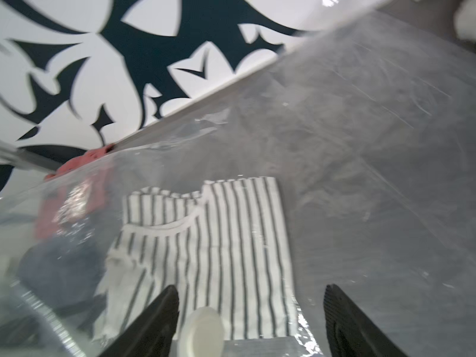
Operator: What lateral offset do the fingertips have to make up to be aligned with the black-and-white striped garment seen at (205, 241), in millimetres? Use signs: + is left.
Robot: 86
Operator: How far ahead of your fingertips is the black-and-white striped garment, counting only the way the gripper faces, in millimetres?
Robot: 186
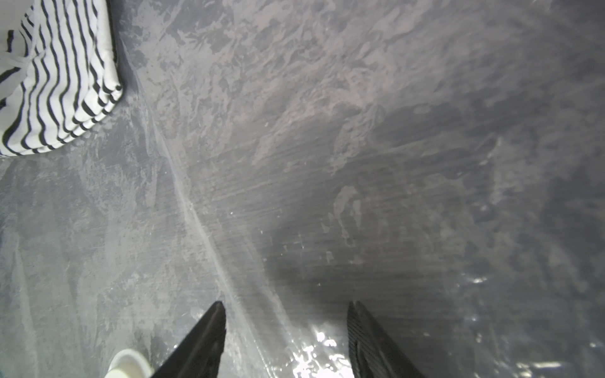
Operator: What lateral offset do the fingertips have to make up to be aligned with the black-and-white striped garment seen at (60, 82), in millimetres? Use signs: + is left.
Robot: 242
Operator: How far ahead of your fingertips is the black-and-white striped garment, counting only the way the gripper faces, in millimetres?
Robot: 177
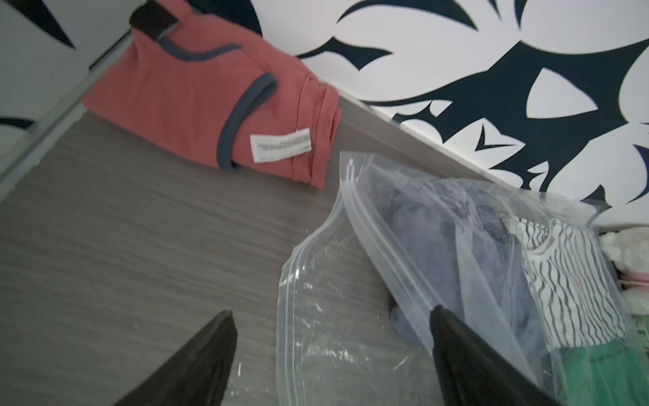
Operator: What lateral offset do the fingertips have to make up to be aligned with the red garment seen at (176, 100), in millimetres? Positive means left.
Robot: 167
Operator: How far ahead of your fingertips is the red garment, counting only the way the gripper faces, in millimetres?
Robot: 210
